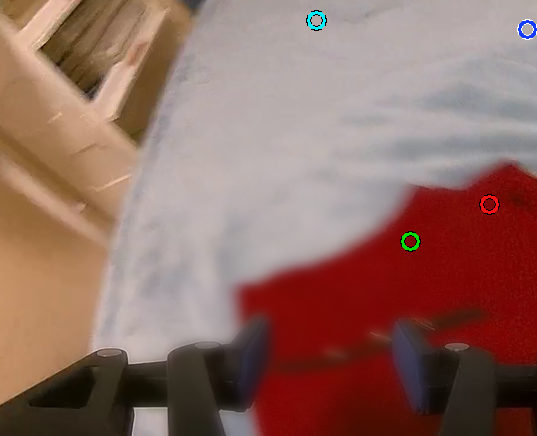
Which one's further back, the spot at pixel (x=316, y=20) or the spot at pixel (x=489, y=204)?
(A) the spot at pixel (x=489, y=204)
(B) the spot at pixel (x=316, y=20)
B

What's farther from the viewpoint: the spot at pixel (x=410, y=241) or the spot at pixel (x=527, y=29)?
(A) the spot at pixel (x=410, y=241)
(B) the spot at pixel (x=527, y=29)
B

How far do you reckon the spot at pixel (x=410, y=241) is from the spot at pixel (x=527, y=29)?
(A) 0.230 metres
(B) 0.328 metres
B

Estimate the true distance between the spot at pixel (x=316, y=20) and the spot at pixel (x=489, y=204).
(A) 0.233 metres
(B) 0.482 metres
B

